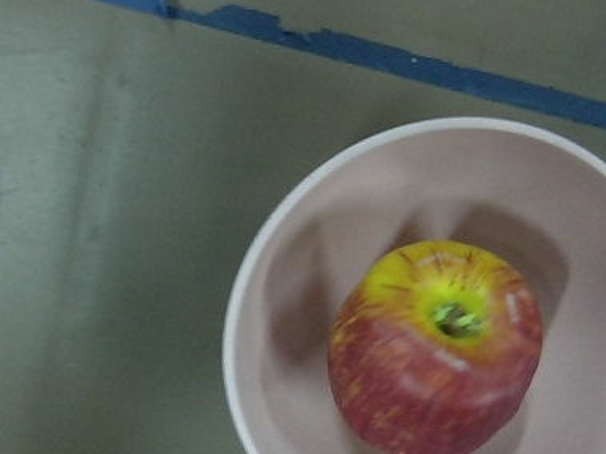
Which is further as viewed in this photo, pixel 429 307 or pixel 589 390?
pixel 589 390

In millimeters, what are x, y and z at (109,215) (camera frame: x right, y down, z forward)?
(-76, -5, 292)

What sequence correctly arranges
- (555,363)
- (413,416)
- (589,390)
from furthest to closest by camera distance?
(555,363), (589,390), (413,416)

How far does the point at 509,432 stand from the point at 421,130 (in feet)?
0.432

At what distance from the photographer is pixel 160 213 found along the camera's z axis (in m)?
0.293

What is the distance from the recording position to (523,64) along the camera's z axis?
29.2 cm

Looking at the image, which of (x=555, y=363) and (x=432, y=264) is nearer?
(x=432, y=264)

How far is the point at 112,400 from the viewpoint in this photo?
30.3 cm

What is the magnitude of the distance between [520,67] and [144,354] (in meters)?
0.188

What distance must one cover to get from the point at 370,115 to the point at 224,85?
57mm

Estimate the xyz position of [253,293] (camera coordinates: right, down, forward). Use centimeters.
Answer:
(-1.6, 2.2, 23.9)

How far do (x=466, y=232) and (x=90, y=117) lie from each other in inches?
6.03

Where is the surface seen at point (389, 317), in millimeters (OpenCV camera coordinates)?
(29, 30, 245)

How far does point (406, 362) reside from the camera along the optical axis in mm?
240

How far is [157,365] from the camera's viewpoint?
0.991 feet

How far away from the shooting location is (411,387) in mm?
239

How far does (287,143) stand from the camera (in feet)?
0.956

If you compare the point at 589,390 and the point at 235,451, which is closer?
the point at 589,390

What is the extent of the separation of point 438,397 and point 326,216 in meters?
0.079

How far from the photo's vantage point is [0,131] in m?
0.285

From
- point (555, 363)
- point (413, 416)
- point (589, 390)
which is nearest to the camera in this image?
point (413, 416)

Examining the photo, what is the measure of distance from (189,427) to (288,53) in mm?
158

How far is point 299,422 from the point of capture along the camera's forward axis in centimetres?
27.1
